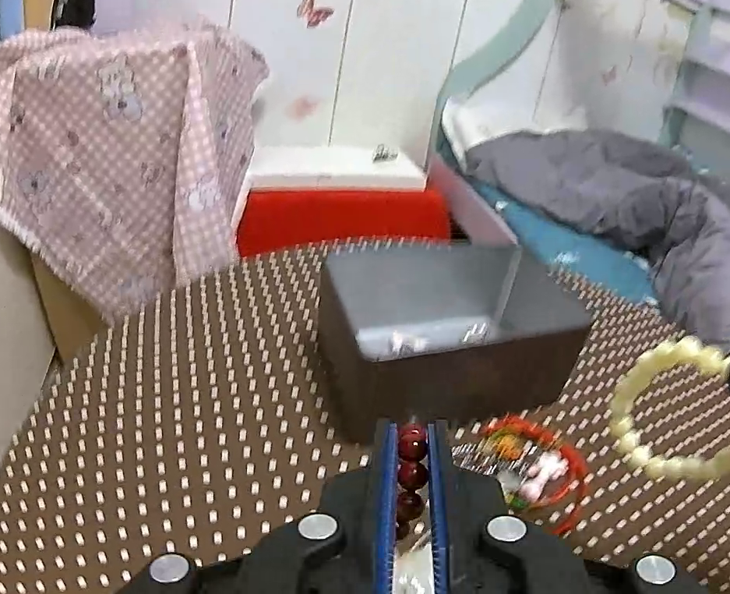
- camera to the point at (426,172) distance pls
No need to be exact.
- Approximately 1.79m.
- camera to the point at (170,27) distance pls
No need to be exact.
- Approximately 1.07m.
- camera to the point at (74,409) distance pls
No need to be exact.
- Approximately 0.24m.
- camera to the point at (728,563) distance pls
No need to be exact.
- Approximately 0.18m.
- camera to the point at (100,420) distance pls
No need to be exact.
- Approximately 0.24m.
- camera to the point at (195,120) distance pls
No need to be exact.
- Approximately 0.82m.
